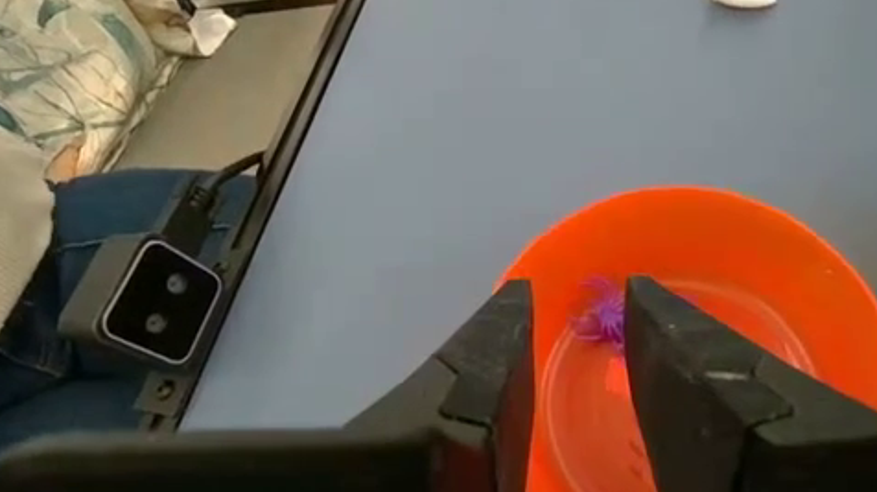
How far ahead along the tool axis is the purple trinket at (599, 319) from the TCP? approx. 95 mm
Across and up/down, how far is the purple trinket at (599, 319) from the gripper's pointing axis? 19 mm right, 57 mm down
